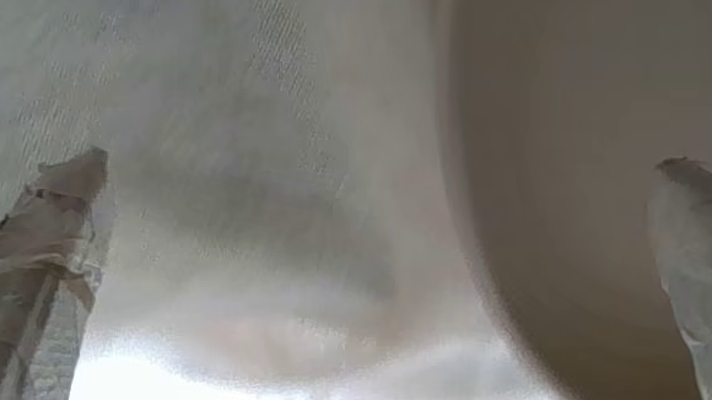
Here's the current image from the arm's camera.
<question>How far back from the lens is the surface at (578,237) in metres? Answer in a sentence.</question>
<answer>I'd estimate 0.181 meters.</answer>
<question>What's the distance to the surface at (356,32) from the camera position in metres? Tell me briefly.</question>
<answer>Maybe 0.169 meters.</answer>
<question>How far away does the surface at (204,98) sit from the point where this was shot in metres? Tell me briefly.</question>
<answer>Looks like 0.170 meters.</answer>
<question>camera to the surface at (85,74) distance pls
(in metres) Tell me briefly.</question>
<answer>About 0.158 meters from the camera.</answer>
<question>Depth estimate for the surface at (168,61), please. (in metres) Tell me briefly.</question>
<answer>0.164 meters, roughly.</answer>
